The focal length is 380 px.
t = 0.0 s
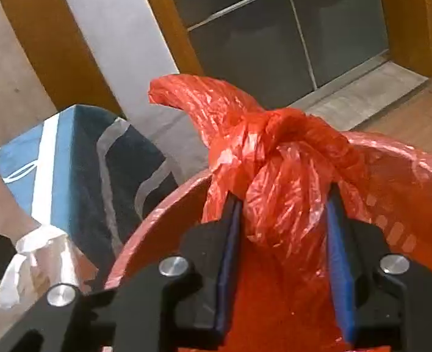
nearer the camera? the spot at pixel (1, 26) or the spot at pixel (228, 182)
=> the spot at pixel (228, 182)
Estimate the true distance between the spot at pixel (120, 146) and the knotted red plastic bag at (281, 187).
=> 57.7cm
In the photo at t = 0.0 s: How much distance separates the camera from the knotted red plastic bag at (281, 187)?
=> 11.0cm
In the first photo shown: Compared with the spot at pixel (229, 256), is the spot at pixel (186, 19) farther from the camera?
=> yes
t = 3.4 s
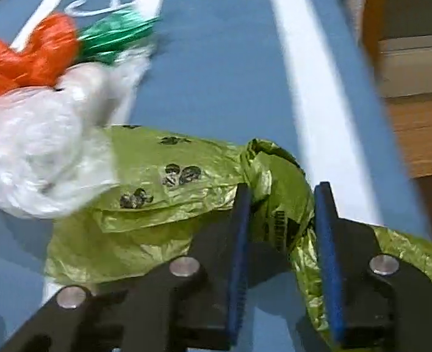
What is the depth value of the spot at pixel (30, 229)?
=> 19.0cm
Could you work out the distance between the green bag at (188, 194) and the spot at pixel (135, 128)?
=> 5.4cm
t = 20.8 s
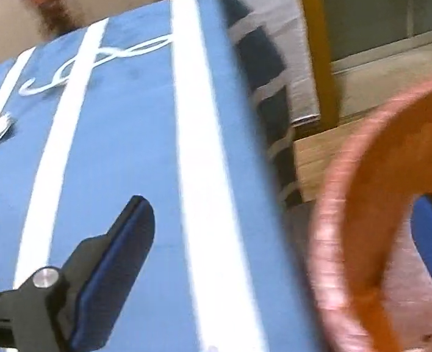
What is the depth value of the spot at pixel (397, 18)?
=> 128.4cm
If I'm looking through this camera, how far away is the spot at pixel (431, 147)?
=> 27.4cm
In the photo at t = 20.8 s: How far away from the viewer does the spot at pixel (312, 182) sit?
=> 117.6cm
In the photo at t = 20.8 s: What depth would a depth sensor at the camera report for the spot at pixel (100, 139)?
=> 30.4cm
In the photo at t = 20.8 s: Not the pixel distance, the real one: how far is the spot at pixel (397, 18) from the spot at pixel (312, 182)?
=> 77.7cm
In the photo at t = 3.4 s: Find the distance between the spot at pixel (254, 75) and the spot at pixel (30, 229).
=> 16.6cm
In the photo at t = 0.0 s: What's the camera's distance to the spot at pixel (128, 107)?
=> 104.7cm
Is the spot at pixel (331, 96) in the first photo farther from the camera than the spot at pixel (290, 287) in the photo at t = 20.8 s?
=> yes
